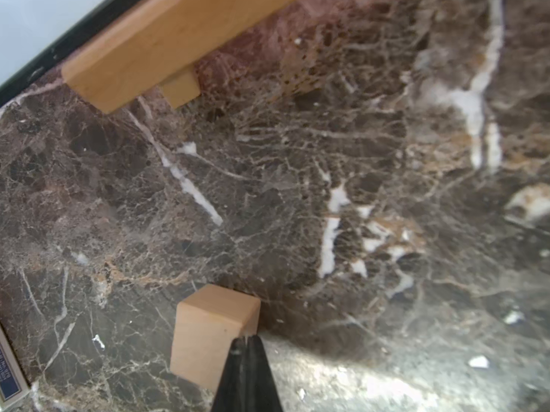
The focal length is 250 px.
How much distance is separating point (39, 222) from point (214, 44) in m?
0.17

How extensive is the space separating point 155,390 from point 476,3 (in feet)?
0.74

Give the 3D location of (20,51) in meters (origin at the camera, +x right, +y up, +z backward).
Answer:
(-0.094, 0.054, -0.081)

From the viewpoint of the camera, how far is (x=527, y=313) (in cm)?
10.5

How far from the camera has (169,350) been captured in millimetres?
133

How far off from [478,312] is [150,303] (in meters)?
0.15

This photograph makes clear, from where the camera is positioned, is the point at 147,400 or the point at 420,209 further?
the point at 147,400

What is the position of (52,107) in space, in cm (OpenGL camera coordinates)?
(-14.9, 6.2, -15.0)

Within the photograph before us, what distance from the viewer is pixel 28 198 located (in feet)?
0.51

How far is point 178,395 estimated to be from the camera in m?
0.13

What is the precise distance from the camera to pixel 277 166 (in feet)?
0.40

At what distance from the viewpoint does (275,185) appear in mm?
122

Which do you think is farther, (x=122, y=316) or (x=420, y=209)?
(x=122, y=316)

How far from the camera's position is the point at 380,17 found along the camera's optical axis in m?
0.11

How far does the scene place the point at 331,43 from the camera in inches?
4.61

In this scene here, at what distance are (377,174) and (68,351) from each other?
208 millimetres

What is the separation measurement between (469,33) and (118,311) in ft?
0.69

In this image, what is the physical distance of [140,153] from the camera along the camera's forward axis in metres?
0.14

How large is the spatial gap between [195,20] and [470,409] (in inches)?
6.43

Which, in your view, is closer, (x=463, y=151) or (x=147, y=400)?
(x=463, y=151)

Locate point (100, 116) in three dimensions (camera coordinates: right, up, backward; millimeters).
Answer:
(-108, 52, -142)
